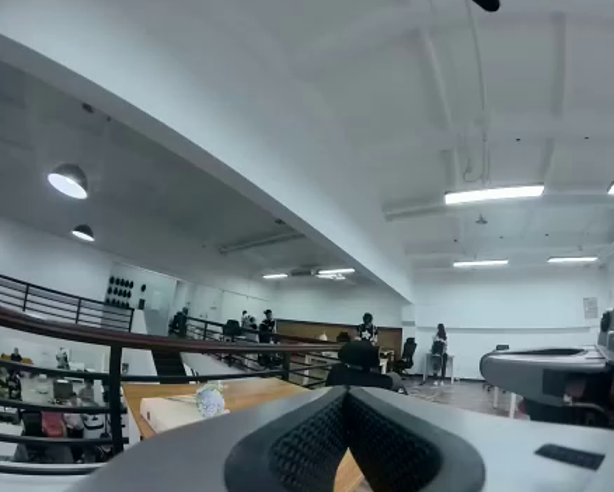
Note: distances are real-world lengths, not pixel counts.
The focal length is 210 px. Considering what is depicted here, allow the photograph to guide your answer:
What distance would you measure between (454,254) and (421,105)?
3711 mm

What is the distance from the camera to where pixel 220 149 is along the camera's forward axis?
1.406 metres

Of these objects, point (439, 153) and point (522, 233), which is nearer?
point (439, 153)

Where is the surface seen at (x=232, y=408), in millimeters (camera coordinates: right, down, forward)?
(-356, 683, 749)

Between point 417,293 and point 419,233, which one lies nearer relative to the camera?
point 419,233

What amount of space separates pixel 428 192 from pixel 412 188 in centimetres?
29.5

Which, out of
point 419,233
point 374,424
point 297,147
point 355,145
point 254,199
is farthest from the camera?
point 419,233

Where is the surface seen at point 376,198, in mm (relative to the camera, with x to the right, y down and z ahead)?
(1193, -868, 3609)

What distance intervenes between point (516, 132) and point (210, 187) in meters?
4.992

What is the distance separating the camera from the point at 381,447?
0.188 ft

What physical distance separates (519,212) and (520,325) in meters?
3.089

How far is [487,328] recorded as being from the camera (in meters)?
3.861

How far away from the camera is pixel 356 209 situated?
116.31 inches

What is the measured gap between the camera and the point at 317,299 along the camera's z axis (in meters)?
6.488

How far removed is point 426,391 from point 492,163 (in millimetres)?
4541

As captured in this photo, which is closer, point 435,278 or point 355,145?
point 355,145

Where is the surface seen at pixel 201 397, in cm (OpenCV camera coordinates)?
(-35.6, 45.7, 54.6)

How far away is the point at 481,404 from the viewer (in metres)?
2.317

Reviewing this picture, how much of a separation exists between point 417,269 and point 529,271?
315.6 centimetres

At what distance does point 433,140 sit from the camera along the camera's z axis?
2.433 m

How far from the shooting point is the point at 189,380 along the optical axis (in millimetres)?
1054

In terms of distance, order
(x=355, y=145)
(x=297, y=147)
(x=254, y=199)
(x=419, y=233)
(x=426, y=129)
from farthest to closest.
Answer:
(x=419, y=233) → (x=355, y=145) → (x=426, y=129) → (x=297, y=147) → (x=254, y=199)

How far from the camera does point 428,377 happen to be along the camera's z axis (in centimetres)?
422.1
